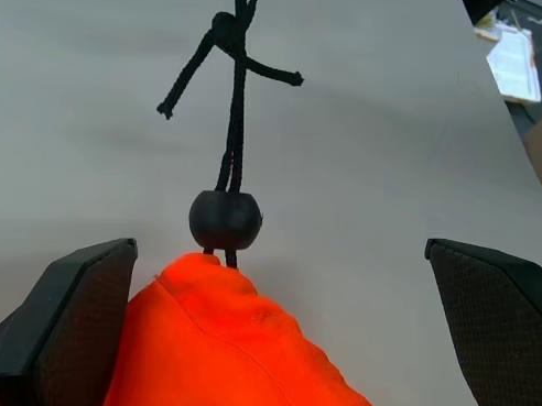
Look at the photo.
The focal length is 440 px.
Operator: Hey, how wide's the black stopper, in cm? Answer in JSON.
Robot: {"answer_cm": 1.8}
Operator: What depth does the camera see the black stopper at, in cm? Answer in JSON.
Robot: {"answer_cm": 10.1}
